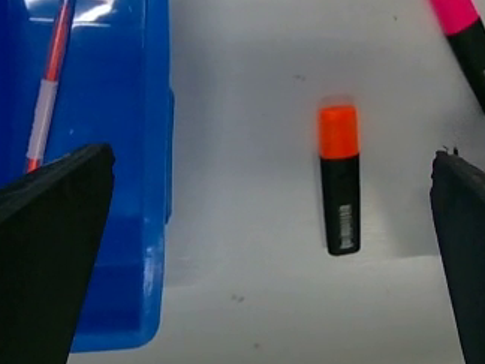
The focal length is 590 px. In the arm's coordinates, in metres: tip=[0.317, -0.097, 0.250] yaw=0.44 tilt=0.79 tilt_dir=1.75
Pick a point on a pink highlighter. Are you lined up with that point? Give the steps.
Pink highlighter: at (468, 44)
Spot straight below the gripper: (192, 77)
Offset right in the image ~ 0.186 m
Offset up in the image ~ 0.021 m
Image right, in the arm's axes = (cos(yaw), sin(yaw)) = (cos(0.44), sin(0.44)) = (0.905, 0.426)
Image up, in the arm's axes = (-sin(yaw), cos(yaw)) = (-0.426, 0.905)
Move = offset right * image right + offset up * image up = 0.186 * (0.905, 0.426) + 0.021 * (-0.426, 0.905) = (0.159, 0.098) m
New position = tip + move = (0.317, -0.097) + (0.159, 0.098) = (0.476, 0.001) m
Length of the move = sqrt(0.159**2 + 0.098**2) = 0.187 m
Lined up (within 0.02 m)? 0.187 >= 0.02, so no
